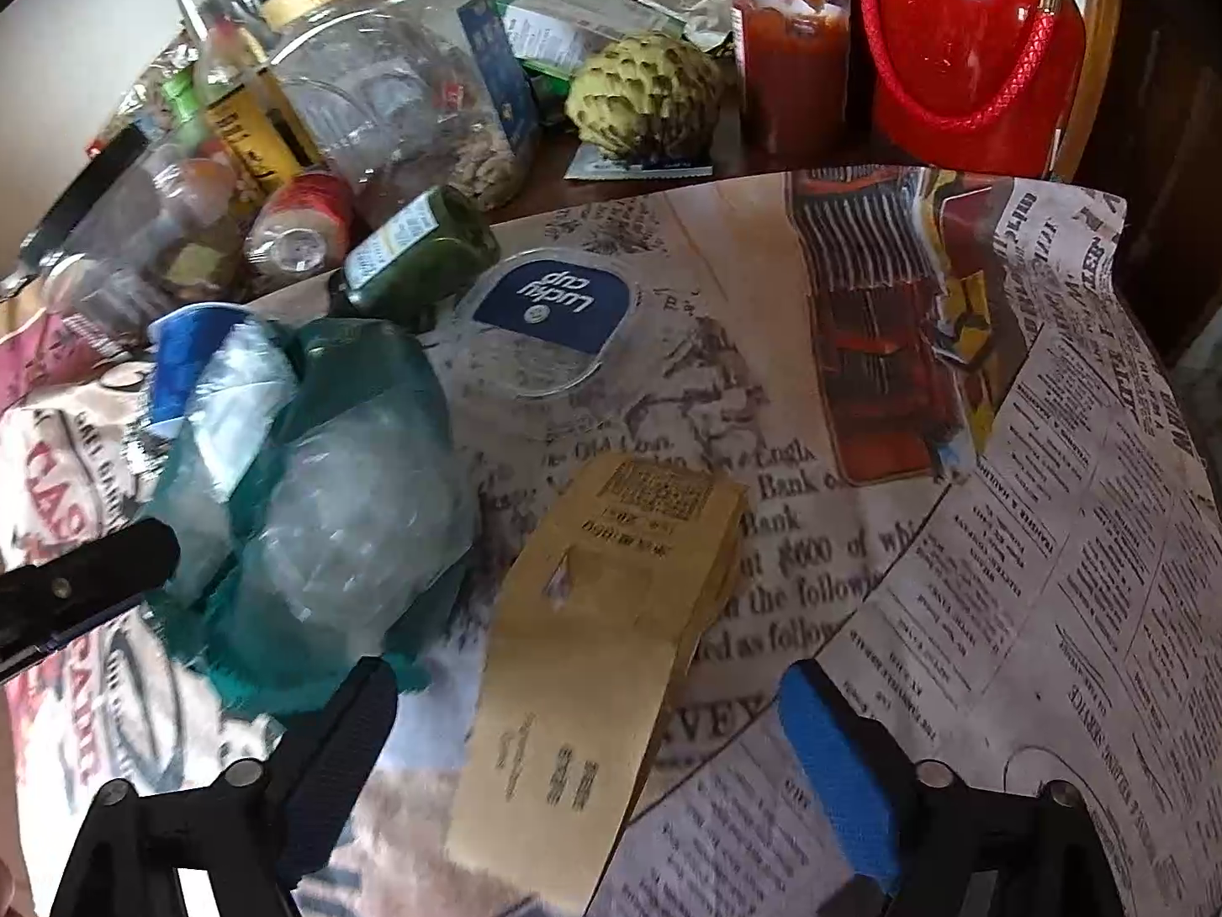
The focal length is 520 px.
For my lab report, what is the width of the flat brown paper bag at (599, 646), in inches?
About 1.5 in.
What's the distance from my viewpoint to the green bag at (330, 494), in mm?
About 107 mm.
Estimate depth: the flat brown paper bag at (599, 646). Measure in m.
About 0.100 m.
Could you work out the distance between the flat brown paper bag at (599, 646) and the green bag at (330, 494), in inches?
About 2.7 in.
